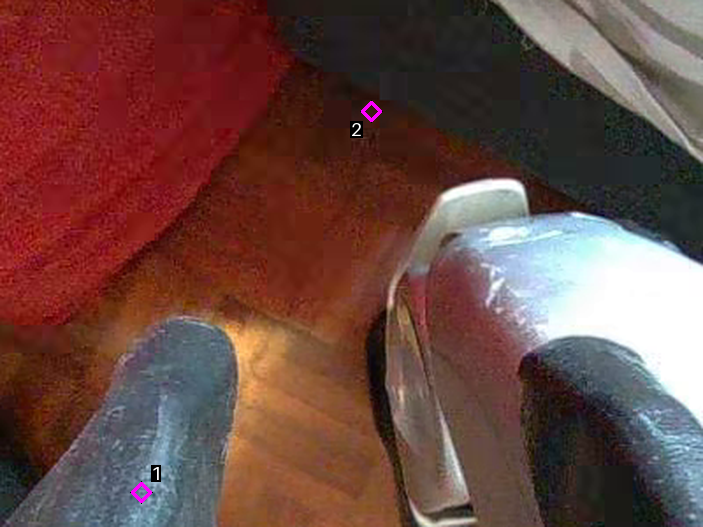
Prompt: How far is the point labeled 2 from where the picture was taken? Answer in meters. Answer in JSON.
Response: {"estimate_m": 0.604}

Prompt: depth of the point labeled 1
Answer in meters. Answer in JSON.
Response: {"estimate_m": 0.061}

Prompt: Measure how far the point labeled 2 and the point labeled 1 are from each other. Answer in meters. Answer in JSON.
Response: {"estimate_m": 0.564}

